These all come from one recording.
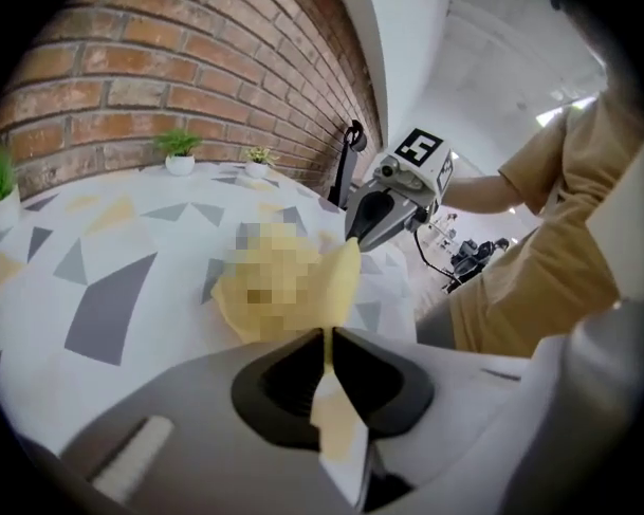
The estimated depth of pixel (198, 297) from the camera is 12.2 cm.
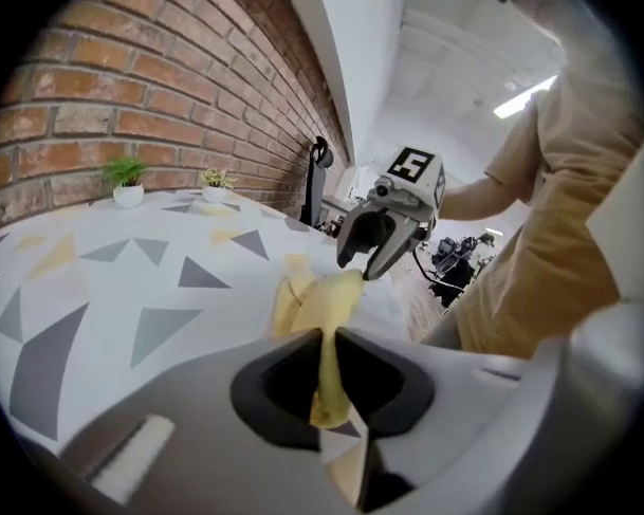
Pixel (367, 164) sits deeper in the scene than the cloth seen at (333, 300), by 270.5 cm.
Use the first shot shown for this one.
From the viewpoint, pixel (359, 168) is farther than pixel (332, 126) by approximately 111.7 cm.
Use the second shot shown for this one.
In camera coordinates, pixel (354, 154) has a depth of 182.4 cm.
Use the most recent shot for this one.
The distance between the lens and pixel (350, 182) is 255.8 cm.
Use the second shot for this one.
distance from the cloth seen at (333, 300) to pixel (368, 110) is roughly 195.3 cm
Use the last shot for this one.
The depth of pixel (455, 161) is 206.4 cm.
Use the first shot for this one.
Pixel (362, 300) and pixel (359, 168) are 207.1 cm apart.
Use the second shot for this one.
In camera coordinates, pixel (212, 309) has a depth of 13.3 cm.
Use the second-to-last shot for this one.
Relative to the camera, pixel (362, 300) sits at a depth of 22.5 cm.
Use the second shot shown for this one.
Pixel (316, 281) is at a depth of 25.0 cm.
